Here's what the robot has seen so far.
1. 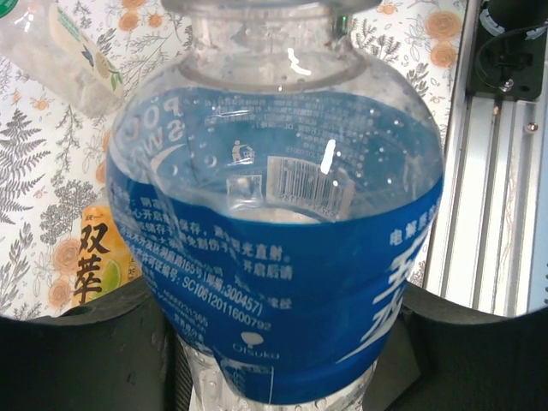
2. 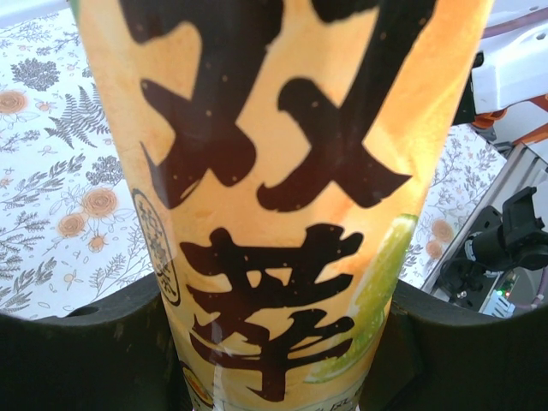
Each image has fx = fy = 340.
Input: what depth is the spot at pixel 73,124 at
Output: 0.459 metres
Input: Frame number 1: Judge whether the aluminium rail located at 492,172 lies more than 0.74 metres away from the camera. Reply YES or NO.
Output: NO
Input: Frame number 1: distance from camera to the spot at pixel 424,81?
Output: 0.373 metres
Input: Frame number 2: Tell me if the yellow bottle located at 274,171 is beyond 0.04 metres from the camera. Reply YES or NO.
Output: YES
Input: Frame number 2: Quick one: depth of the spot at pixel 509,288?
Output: 0.527 metres
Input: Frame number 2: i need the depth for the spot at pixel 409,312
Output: 0.075 metres
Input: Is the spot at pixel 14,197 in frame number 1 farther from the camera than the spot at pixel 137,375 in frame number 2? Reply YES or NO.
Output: YES
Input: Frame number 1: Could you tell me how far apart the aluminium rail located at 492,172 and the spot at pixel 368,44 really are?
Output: 0.200 metres
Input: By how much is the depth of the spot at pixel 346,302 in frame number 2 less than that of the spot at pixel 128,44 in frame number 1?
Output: 0.376 metres
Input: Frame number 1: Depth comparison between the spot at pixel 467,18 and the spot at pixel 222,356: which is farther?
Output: The spot at pixel 467,18
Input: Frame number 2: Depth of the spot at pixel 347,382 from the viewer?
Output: 0.085 metres
